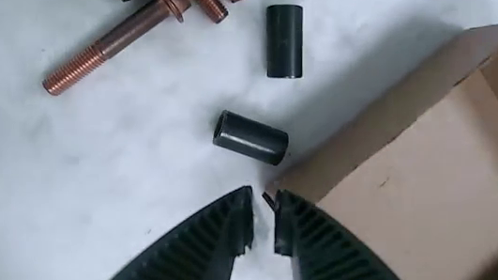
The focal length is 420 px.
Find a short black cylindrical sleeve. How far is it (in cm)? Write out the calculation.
Position in the image: (249, 137)
Opposite edges: (216, 125), (285, 151)
Size in pixels = sqrt((285 - 216)**2 + (151 - 125)**2) = 74 px
Real size ~ 3.6 cm
Distance = focal length * real size / size in pixels = 420 * 3.6 / 74 = 20.4 cm
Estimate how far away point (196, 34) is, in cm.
20.5
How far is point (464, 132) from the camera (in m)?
0.250
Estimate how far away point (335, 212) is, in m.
0.233
